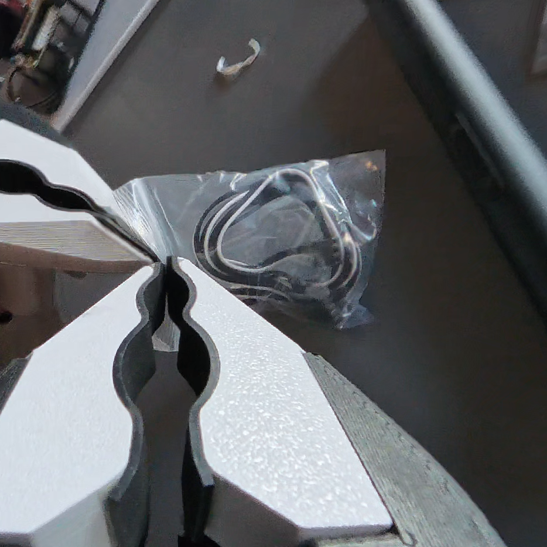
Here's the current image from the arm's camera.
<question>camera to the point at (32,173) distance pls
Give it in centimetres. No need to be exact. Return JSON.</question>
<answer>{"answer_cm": 17}</answer>
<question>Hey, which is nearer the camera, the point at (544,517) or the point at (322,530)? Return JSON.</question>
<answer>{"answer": "point at (322,530)"}</answer>
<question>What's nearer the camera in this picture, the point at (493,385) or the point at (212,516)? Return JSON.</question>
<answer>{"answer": "point at (212,516)"}</answer>
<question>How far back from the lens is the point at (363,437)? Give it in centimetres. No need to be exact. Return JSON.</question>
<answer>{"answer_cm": 8}</answer>
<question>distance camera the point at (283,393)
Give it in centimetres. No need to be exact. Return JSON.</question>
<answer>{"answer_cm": 9}</answer>
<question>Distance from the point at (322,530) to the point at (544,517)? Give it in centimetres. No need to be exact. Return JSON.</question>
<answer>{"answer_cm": 7}</answer>
